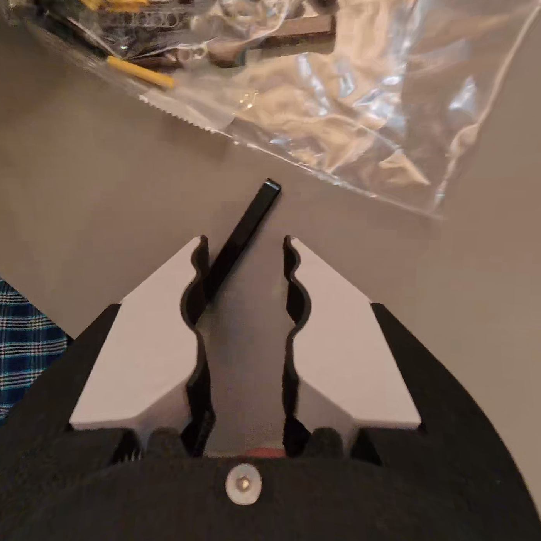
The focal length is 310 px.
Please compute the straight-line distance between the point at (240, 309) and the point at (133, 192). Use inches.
3.4

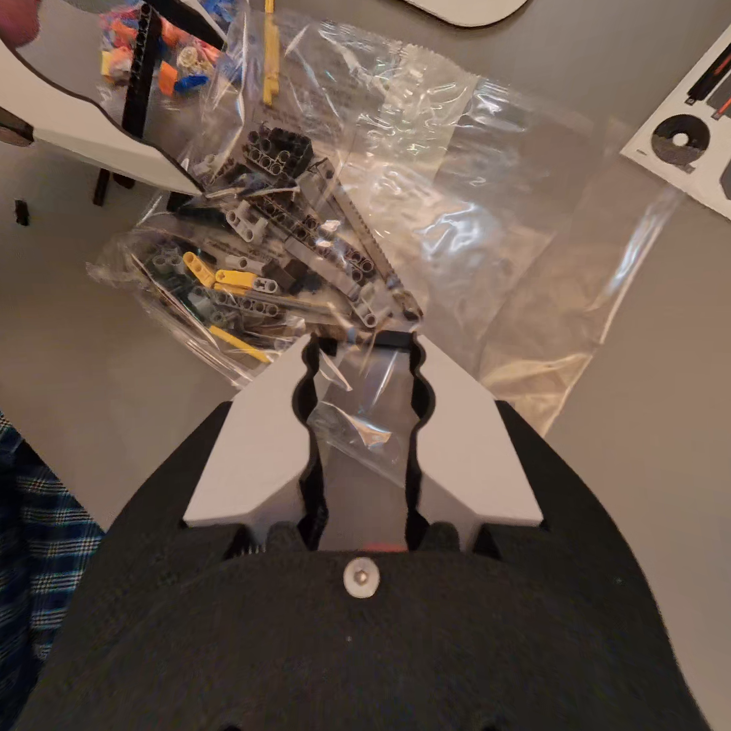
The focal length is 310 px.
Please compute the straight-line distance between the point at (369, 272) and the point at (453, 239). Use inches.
1.8

